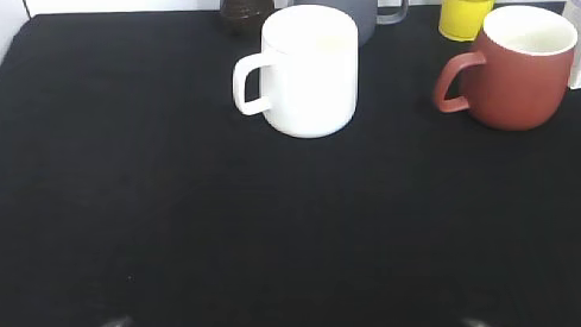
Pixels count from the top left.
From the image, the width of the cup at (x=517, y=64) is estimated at 8.4 centimetres.
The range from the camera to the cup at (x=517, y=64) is 47.7 centimetres.
